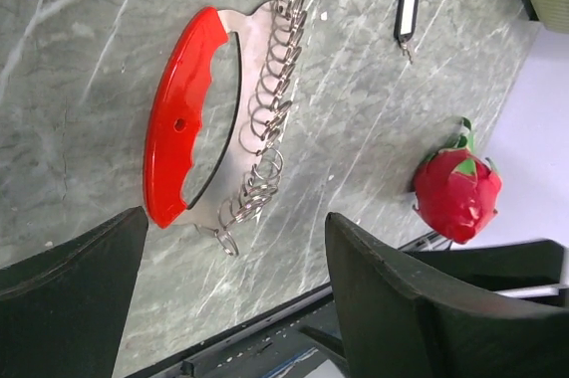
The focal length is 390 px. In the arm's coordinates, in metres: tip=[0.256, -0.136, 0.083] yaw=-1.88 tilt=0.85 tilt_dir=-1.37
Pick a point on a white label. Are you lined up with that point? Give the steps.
White label: at (408, 3)
Spot straight below the gripper: (134, 153)
Offset right in the picture ≈ 0.246 m
Offset up in the picture ≈ 0.055 m
Picture right, in the arm's axes = (cos(yaw), sin(yaw)) = (cos(-1.88), sin(-1.88)) = (-0.304, -0.953)
Picture up, in the arm's axes = (-sin(yaw), cos(yaw)) = (0.953, -0.304)
Move = offset right · picture right + offset up · picture up = 0.246 · (-0.304, -0.953) + 0.055 · (0.953, -0.304) = (-0.022, -0.251) m
Target = tip + move = (0.256, -0.136) + (-0.022, -0.251) = (0.234, -0.387) m
Length of the move = √((-0.022)² + (-0.251)²) = 0.252 m
Lined up (within 0.02 m)? 0.252 ≥ 0.02, so no
